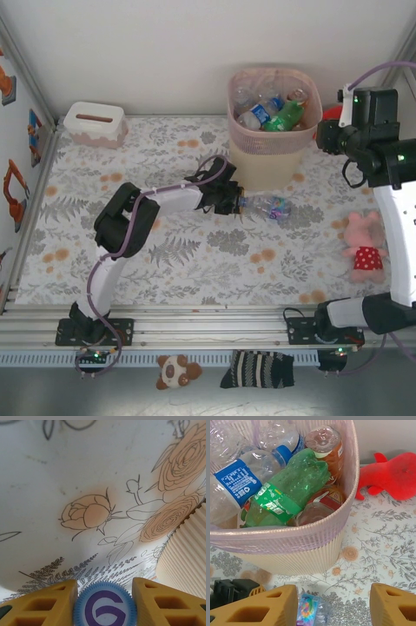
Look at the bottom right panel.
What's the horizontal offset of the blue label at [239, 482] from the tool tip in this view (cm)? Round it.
12cm left
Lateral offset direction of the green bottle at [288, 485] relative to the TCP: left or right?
left
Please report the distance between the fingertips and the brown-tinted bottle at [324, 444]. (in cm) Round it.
25cm
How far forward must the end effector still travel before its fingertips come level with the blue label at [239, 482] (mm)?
194mm
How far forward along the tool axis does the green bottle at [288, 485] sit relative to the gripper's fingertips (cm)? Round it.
19cm
